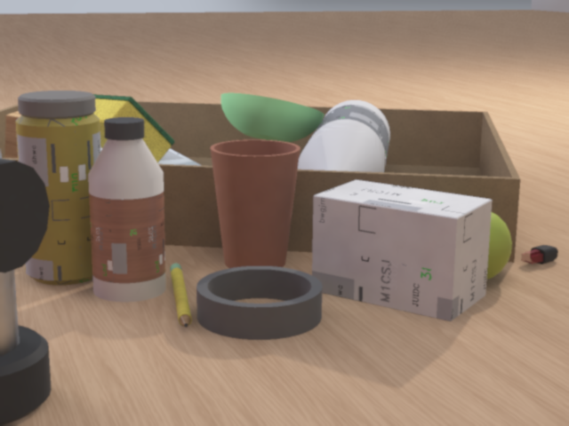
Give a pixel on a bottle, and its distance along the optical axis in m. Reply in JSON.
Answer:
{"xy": [127, 216], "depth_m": 0.696}

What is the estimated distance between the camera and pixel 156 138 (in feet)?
3.305

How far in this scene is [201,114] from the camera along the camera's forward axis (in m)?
1.229

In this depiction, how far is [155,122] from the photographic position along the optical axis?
1.004 metres

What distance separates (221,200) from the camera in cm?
77.7

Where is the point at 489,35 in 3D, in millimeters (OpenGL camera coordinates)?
(805, 697, -3667)

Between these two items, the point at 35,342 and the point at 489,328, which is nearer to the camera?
the point at 35,342

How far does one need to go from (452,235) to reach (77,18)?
4261mm

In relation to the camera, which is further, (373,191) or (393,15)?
(393,15)

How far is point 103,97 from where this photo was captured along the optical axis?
103.7cm

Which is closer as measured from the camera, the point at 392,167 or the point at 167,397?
the point at 167,397

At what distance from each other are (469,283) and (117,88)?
1.399m

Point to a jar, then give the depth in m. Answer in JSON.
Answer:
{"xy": [65, 170], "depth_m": 0.720}

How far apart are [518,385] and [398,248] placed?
152mm

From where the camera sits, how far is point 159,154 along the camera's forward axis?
1012 mm

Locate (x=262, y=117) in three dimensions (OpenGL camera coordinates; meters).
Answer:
(-0.024, 0.105, -1.024)

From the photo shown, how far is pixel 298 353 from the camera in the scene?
2.035 feet

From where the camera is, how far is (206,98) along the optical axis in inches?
72.26

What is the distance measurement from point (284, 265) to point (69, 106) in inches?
8.88
